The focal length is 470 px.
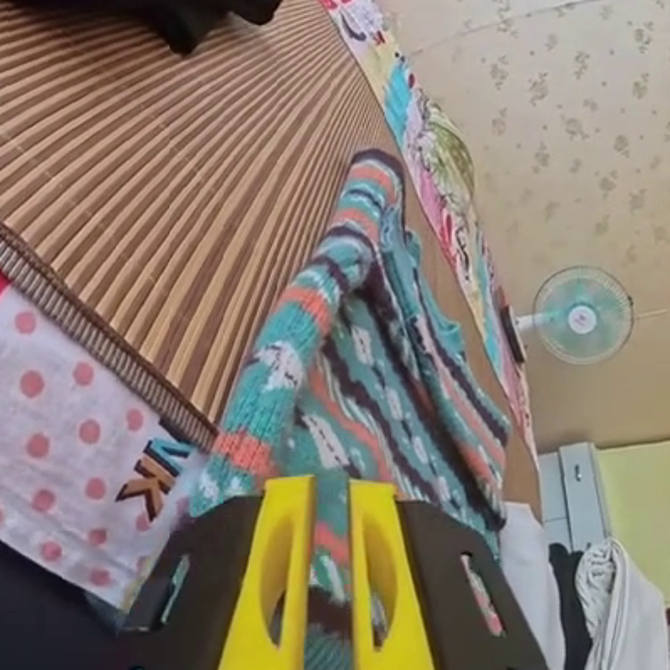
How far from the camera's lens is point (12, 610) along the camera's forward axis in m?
0.162

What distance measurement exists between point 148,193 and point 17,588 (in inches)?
9.06

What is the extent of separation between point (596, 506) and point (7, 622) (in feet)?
10.008

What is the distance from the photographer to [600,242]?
208.5cm

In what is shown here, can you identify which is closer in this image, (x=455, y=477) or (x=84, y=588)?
(x=84, y=588)

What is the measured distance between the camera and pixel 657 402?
2.564 meters

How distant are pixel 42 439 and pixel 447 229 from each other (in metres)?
1.471

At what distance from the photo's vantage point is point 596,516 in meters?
2.449

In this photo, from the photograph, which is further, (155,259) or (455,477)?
(455,477)

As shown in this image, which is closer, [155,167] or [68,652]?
[68,652]

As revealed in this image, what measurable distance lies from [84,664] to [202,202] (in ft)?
0.971

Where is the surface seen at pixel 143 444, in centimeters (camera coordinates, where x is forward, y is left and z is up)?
(22.2, 9.6, -5.0)

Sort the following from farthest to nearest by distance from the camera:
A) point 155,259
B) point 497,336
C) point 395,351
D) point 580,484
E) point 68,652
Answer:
point 580,484, point 497,336, point 395,351, point 155,259, point 68,652

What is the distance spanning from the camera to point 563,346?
205.8cm

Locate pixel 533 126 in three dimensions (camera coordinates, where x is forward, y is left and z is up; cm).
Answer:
(185.2, -79.1, 91.2)

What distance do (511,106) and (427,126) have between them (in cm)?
40.8

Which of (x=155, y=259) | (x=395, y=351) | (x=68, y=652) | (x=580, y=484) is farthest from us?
(x=580, y=484)

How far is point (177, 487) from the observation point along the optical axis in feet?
0.772

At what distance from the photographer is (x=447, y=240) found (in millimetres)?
1463

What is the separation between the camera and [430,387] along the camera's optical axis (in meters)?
0.602

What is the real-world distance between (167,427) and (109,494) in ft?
0.153

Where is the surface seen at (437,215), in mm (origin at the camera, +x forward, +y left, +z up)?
(1462, -307, 377)

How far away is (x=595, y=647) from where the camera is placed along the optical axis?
2.906 ft
